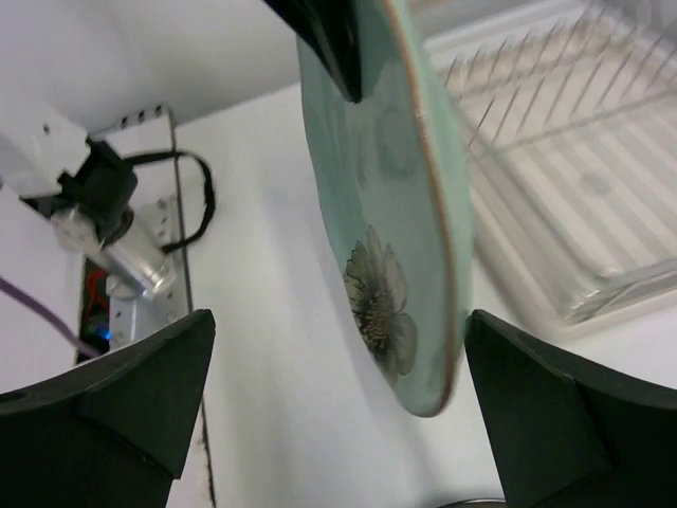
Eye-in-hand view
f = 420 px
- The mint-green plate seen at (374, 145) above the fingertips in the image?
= yes
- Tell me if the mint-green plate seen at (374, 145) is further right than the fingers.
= yes
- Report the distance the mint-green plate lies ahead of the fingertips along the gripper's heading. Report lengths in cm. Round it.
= 7
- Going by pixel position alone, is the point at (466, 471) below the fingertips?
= yes
